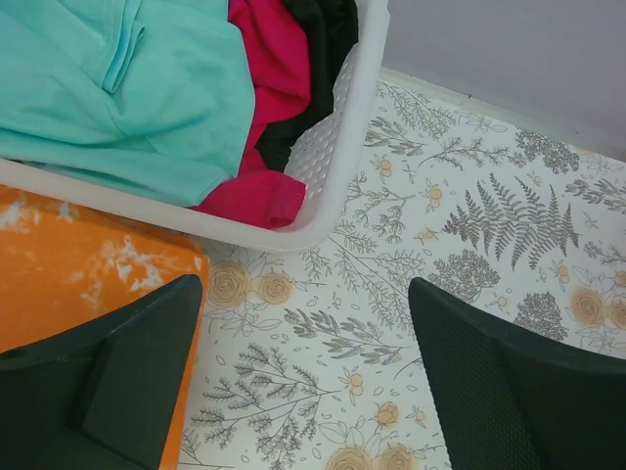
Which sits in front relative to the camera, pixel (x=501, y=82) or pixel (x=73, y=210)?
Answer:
Pixel (x=73, y=210)
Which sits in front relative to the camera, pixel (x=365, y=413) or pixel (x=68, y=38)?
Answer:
Pixel (x=68, y=38)
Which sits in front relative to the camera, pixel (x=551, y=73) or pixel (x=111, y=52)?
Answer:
Pixel (x=111, y=52)
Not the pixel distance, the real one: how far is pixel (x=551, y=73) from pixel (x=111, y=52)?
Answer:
40.6 cm
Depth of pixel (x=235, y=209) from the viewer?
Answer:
28.3 cm
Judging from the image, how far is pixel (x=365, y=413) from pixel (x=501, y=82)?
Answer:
36.5 cm
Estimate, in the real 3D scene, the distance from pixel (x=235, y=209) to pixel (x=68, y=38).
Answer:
15.9 cm
